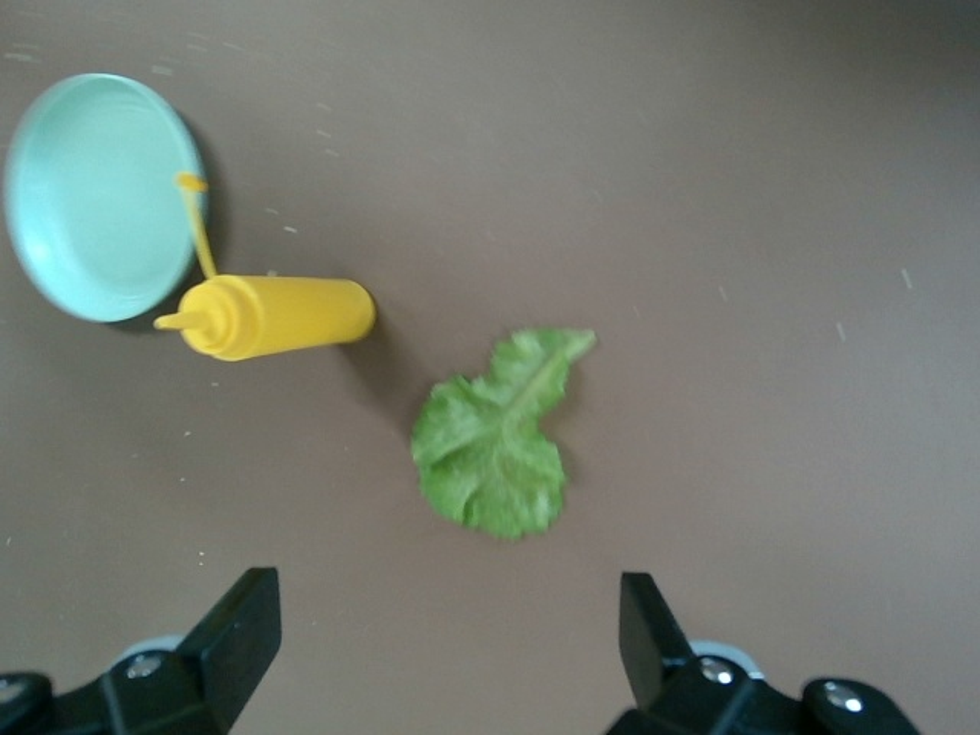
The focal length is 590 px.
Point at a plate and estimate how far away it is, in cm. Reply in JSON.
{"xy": [100, 146], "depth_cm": 49.9}
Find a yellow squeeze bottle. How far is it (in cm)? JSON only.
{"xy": [233, 317], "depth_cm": 31.1}
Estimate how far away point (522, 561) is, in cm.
43.6
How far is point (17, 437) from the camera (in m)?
0.571
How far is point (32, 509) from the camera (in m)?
0.574
